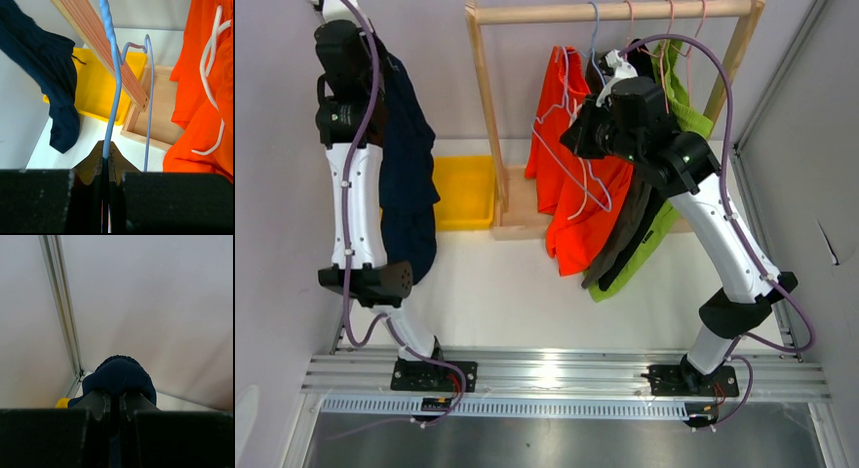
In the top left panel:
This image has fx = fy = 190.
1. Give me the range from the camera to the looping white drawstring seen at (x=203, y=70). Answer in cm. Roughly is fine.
27cm
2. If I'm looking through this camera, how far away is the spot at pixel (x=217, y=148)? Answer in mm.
381mm
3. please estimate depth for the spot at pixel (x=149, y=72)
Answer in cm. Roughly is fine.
61cm
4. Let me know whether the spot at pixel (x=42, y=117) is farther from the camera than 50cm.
Yes
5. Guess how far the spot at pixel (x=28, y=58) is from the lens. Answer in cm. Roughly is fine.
40cm
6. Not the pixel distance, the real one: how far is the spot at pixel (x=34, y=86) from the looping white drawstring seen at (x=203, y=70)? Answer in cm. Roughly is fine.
66cm
